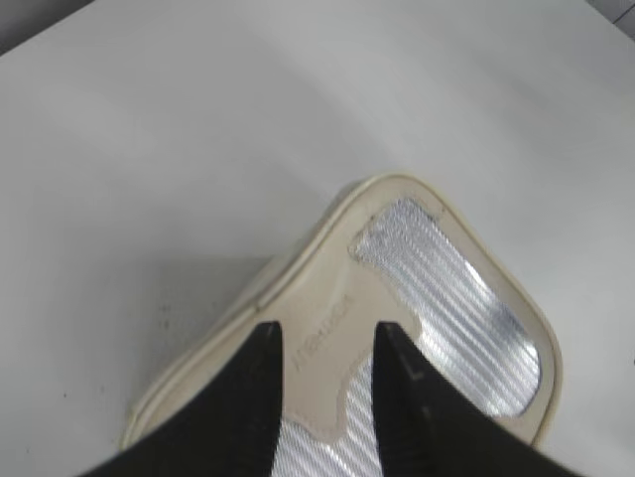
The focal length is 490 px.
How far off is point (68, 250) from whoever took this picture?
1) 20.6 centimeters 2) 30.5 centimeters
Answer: 2) 30.5 centimeters
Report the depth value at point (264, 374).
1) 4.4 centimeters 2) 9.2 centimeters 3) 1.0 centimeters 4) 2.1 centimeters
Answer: 2) 9.2 centimeters
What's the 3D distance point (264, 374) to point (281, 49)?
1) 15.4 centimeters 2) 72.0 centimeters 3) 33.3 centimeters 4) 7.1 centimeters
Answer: 3) 33.3 centimeters
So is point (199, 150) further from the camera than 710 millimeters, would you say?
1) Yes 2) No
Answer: 2) No
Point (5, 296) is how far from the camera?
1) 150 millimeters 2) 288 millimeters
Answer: 2) 288 millimeters
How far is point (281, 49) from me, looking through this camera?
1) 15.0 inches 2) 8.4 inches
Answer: 1) 15.0 inches
